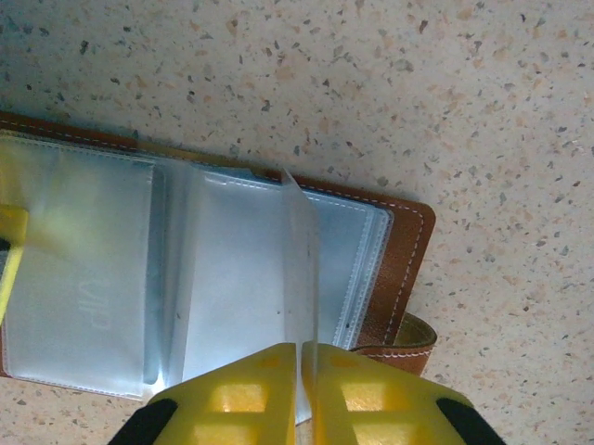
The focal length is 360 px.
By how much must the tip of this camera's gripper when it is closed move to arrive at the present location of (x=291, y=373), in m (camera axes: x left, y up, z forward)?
(0.003, 0.005, -0.019)

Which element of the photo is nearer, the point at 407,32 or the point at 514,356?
the point at 407,32

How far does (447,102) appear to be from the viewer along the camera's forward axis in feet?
0.378

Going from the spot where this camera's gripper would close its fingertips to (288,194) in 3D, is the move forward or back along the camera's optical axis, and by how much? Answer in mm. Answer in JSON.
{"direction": "forward", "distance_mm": 21}

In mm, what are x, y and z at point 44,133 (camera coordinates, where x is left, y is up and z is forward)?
(84, 31, 119)

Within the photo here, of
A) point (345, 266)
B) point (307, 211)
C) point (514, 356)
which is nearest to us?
point (307, 211)

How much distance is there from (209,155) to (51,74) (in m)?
0.055

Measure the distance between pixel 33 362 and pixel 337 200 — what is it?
5.30 inches

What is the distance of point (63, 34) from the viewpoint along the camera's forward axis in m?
0.111

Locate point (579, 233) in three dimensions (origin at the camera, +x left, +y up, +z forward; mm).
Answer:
(-101, -2, 129)

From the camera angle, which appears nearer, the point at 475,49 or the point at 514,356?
the point at 475,49

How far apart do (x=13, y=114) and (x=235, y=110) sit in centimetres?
7.3

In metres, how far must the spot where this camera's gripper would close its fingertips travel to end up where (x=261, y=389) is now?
0.025

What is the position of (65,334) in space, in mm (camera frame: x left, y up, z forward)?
(89, -41, 137)

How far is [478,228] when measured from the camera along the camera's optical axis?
129 millimetres

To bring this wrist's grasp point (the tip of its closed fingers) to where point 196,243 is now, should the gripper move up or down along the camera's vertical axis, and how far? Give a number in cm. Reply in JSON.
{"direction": "up", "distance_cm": 2.9}

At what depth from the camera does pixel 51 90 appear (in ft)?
0.382

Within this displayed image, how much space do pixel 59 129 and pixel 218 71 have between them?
0.186 feet

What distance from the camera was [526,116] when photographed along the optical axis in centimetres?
11.6

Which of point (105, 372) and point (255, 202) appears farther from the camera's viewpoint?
point (105, 372)

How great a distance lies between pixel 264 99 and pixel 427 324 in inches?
3.96

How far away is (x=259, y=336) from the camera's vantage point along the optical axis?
0.133m

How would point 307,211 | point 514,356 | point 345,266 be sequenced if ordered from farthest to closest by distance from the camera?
point 514,356, point 345,266, point 307,211

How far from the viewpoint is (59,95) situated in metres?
0.117

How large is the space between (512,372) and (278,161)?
0.129 metres

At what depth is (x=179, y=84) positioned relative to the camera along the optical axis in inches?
4.53

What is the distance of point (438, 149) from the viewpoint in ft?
0.394
